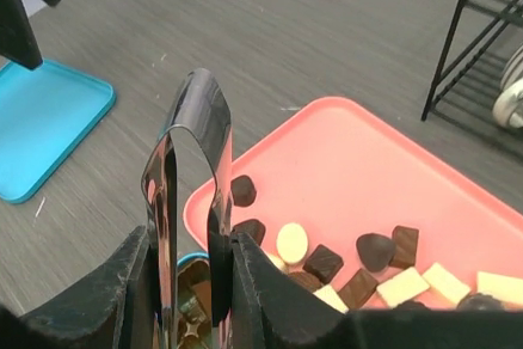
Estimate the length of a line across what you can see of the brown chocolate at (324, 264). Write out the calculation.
Physical span ≈ 2.6 cm
Endpoints: (311, 255), (337, 273)
Apparent span = sqrt((337 - 311)^2 + (273 - 255)^2) = 32 px
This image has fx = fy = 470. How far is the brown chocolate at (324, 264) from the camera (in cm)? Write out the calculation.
Distance from the camera = focal length * physical span / apparent span = 470 * 2.6 / 32 = 38.2 cm
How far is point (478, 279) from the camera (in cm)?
36.7
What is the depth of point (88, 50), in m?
0.629
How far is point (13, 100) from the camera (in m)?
0.601
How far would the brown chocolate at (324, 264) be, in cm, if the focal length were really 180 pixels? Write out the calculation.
Distance from the camera = focal length * physical span / apparent span = 180 * 2.6 / 32 = 14.6 cm
